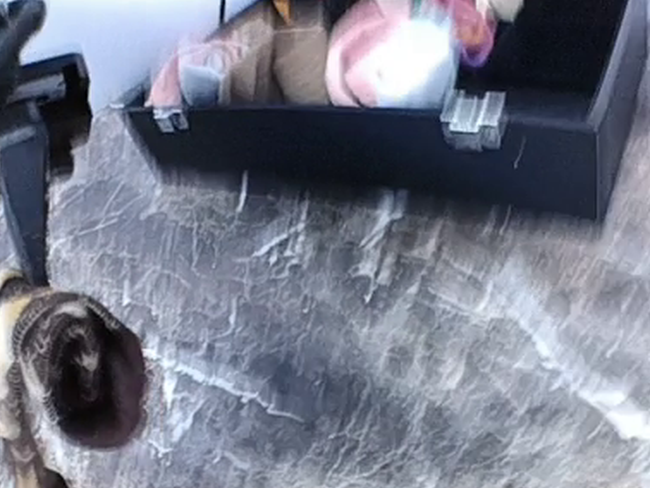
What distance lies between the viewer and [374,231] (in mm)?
356

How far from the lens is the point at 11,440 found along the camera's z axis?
6.61 inches

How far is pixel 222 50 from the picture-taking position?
414 mm

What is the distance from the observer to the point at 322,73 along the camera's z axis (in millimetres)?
393

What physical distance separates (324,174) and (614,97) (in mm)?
182

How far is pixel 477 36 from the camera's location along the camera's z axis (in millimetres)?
352

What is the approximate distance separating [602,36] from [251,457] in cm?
36.9

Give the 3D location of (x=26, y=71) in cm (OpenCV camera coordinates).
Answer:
(-11.5, -6.8, 20.3)

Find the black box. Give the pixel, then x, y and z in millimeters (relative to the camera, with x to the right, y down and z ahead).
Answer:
(361, 155), at (21, -52, 343)

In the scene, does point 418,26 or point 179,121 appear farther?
point 179,121

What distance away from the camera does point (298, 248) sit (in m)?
0.367

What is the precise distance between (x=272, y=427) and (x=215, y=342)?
7.3 cm

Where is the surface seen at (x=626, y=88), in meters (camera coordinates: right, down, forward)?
(0.180, -0.098, 0.317)

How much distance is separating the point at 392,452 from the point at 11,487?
0.233 m

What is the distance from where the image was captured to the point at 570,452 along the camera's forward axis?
0.218 m

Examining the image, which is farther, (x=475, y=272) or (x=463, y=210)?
(x=463, y=210)

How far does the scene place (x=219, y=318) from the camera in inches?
13.55

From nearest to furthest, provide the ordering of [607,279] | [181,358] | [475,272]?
[607,279], [475,272], [181,358]
